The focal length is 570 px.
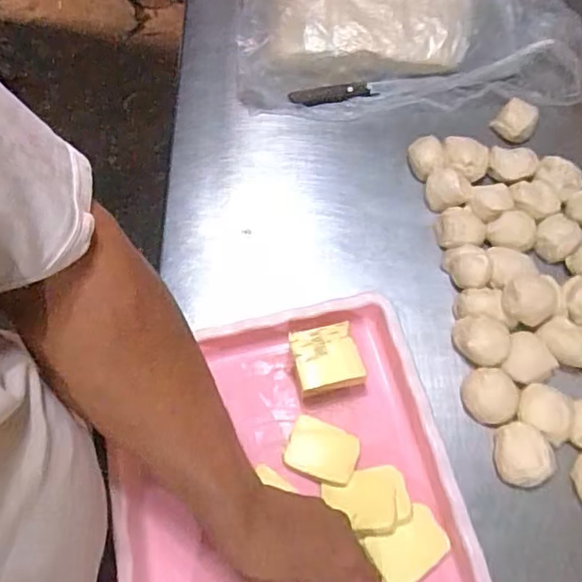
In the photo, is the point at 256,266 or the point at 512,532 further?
the point at 256,266

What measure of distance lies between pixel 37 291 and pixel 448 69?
533mm

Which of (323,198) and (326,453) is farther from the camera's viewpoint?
(323,198)

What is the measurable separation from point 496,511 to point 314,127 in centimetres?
41.9

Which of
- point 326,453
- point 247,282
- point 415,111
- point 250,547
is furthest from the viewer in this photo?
point 415,111

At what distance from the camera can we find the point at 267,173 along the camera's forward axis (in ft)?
2.066

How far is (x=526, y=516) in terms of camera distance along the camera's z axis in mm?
523

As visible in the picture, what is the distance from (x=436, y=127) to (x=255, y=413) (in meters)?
0.380

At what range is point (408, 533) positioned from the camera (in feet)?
1.638

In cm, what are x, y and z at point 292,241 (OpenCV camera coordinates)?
(0.2, -5.4, 60.5)

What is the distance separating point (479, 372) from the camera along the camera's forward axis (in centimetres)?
54.1

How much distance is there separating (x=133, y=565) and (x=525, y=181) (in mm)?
511

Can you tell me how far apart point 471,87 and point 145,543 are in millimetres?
572

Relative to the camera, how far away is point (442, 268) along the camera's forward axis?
1.944 feet

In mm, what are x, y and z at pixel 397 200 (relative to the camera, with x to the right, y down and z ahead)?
(117, -101, 627)

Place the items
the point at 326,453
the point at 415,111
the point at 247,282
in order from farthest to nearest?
the point at 415,111, the point at 247,282, the point at 326,453

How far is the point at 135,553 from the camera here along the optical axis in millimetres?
485

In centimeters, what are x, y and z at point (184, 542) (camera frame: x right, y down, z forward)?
(-8.7, 20.1, 49.1)

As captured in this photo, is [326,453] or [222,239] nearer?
[326,453]

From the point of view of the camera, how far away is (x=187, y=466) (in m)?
0.376

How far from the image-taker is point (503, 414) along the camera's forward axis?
1.724 ft

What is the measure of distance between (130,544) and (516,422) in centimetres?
33.9

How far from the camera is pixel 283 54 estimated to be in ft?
2.053
